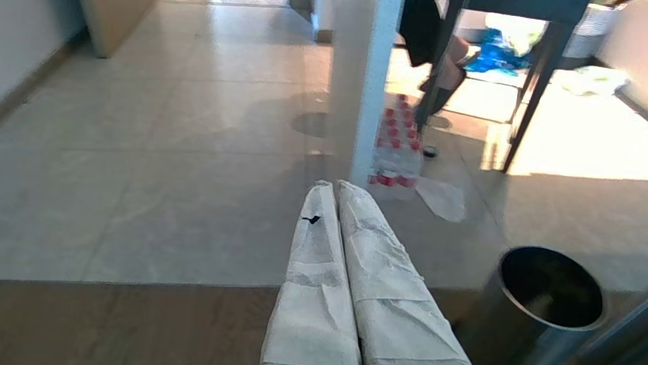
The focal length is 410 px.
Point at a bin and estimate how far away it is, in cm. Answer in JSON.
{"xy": [530, 279], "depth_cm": 86.7}
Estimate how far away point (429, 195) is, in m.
1.393
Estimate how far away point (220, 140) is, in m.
1.585
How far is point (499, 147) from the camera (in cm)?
164.3
